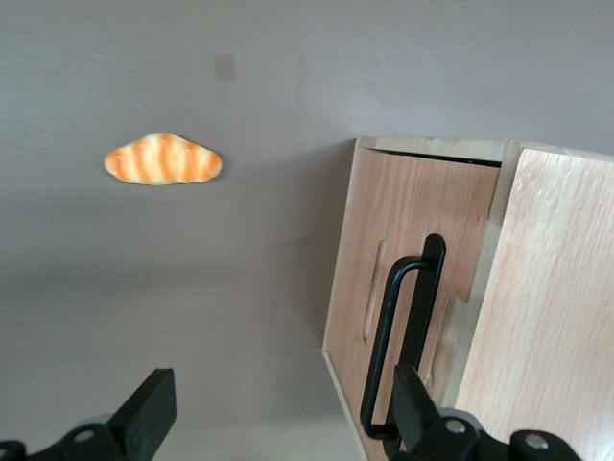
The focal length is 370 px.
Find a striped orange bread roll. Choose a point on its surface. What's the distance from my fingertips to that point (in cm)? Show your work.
Where the fingertips would meet: pixel (282, 355), depth ≈ 16.3 cm
Striped orange bread roll: pixel (158, 158), depth ≈ 44.7 cm
Ahead = object depth − fingertip depth = 44.7 − 16.3 = 28.4 cm
Right of the fingertips ≈ -17.0 cm
Down from the fingertips ≈ -14.5 cm
Total distance = √(ahead² + right² + down²) = √(28.4² + (-17.0)² + (-14.5)²) = 36.1 cm
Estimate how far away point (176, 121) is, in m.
0.474
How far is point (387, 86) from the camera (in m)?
0.512
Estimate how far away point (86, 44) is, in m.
0.435
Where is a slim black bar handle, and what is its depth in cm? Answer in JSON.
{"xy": [413, 263], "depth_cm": 28.6}
